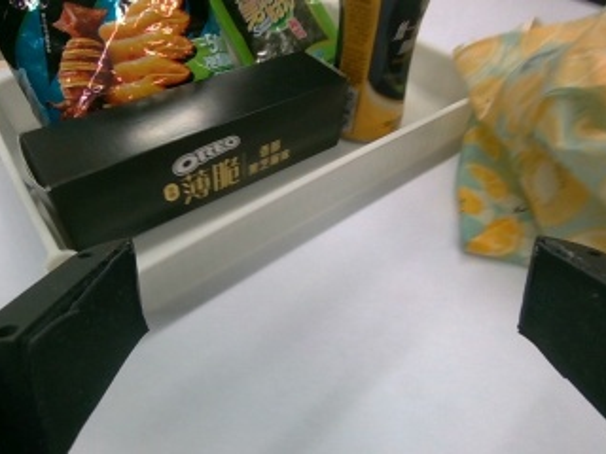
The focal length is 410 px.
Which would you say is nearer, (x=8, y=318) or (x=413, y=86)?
(x=8, y=318)

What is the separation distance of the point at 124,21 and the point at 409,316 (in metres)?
0.234

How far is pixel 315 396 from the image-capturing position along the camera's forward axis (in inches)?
7.26

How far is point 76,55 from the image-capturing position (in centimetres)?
23.0

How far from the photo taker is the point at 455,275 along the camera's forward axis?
0.234 metres

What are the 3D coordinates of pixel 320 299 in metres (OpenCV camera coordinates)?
(0.009, 0.039, 0.218)

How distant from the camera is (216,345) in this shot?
0.647ft

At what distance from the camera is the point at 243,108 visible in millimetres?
231

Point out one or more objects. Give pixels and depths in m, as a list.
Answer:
- tray [286, 222]: 0.233 m

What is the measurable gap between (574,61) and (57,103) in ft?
0.873

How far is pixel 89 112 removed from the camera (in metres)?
0.234

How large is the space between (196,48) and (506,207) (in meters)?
0.221

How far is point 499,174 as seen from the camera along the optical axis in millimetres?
276

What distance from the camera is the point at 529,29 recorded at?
282mm

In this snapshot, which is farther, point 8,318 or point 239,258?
point 239,258

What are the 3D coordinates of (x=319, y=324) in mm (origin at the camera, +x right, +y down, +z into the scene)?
(8, 49, 208)

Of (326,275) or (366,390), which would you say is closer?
(366,390)

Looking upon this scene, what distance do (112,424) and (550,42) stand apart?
1.071 ft
